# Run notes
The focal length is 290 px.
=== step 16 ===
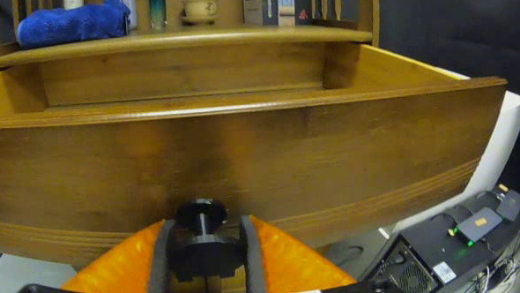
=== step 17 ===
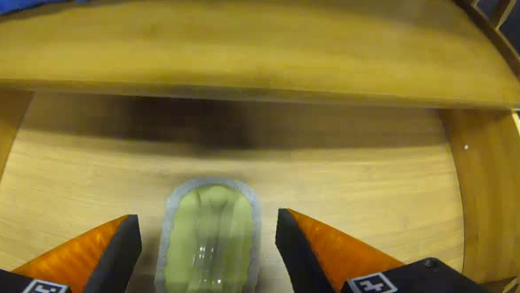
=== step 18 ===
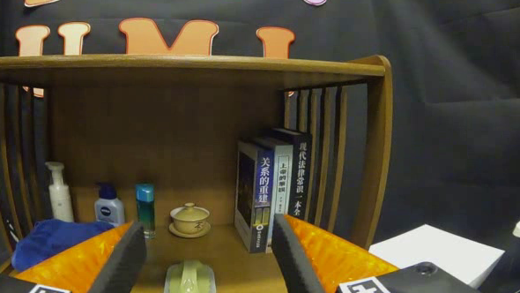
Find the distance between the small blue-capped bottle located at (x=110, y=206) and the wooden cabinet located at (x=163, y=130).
About 23.1cm
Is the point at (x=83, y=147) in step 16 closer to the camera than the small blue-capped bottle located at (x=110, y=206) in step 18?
Yes
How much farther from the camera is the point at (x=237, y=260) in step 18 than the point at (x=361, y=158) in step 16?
35.9cm
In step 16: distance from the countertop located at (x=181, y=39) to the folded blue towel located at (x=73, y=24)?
About 18.2cm
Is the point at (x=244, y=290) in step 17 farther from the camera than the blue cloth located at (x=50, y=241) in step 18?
No
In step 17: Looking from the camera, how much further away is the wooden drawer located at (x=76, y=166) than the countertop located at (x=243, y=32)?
About 5.8cm
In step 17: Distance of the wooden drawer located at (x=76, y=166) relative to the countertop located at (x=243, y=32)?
About 20.6cm
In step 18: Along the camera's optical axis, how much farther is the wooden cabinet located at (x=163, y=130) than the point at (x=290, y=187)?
About 8.3cm
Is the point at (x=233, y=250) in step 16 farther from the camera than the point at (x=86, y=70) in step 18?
No
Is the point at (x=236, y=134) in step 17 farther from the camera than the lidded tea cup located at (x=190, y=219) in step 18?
No
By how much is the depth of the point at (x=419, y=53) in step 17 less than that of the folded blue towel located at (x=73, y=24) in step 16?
12.1cm
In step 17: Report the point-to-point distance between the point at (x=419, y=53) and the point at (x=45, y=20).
About 30.2cm
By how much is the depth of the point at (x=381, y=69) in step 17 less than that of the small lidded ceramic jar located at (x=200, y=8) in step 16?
36.2cm
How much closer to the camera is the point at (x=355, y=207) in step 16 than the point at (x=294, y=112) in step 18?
46.4cm
